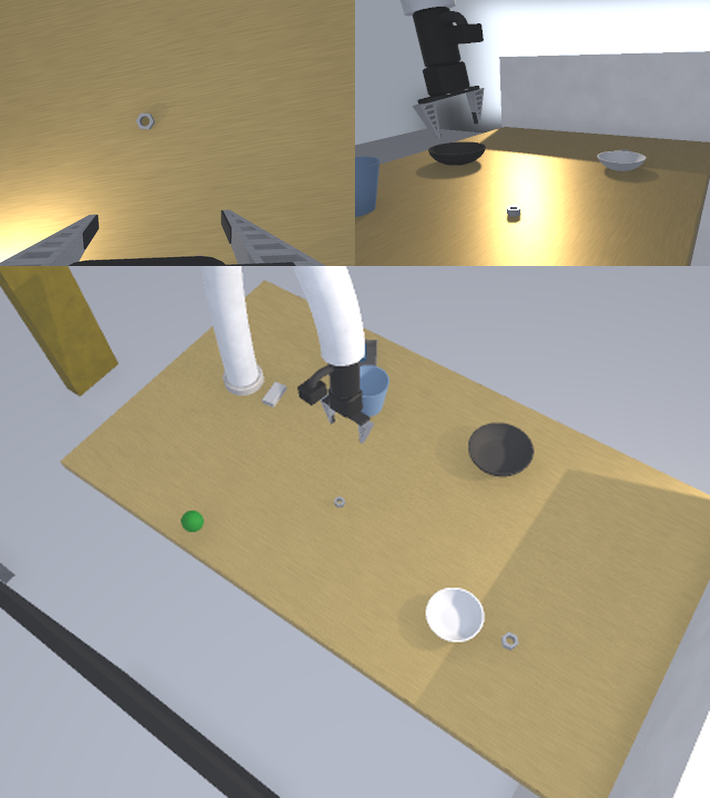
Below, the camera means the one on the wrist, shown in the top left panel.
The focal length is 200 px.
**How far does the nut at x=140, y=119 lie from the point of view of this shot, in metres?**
The camera is separated from the nut at x=140, y=119 by 0.250 metres.

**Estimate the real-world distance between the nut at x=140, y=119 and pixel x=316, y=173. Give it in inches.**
The estimated distance from pixel x=316, y=173 to the nut at x=140, y=119 is 8.6 inches.

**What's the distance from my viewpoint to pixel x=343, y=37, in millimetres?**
From the viewpoint of this photo, pixel x=343, y=37 is 235 millimetres away.

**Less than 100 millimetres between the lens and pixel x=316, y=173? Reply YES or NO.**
NO

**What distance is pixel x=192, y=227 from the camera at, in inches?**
The depth of pixel x=192, y=227 is 9.8 inches.

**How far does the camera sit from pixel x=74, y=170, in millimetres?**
The distance between the lens and pixel x=74, y=170 is 265 millimetres.

